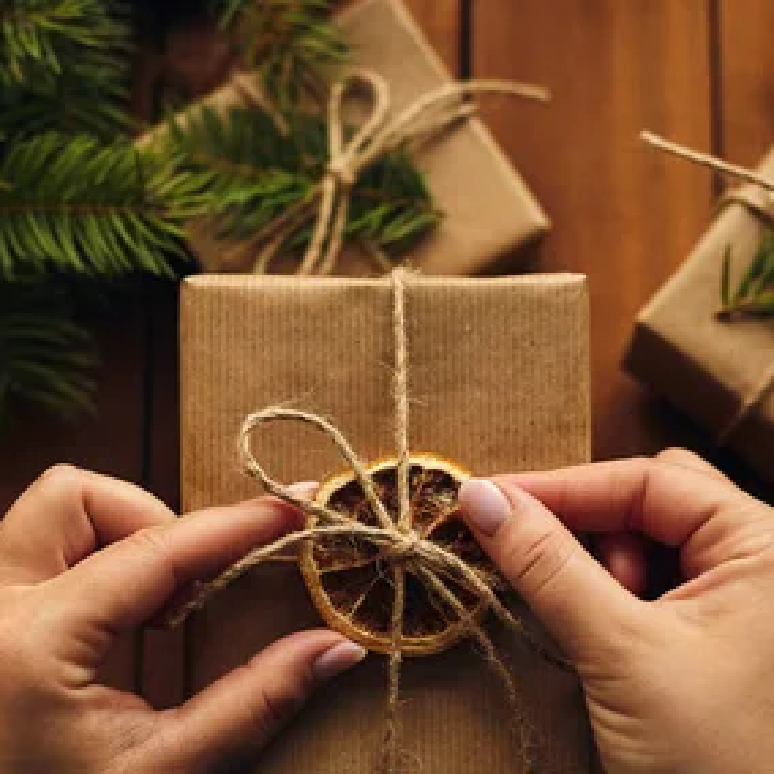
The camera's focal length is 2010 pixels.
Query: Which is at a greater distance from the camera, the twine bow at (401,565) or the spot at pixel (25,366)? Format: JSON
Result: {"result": "spot at pixel (25,366)"}
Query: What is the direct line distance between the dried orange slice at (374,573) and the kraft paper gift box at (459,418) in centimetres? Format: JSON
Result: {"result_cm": 4.9}
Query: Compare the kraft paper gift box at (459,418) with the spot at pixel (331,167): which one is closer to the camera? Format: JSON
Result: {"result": "kraft paper gift box at (459,418)"}
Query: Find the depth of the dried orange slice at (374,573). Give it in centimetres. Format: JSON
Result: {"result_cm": 55.7}
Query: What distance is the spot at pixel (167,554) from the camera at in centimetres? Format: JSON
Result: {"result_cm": 54.0}
